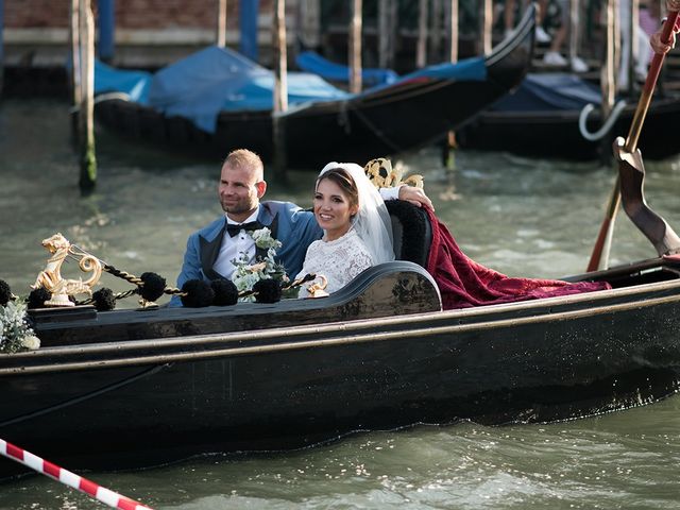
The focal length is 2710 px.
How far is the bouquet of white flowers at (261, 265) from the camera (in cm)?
743.0
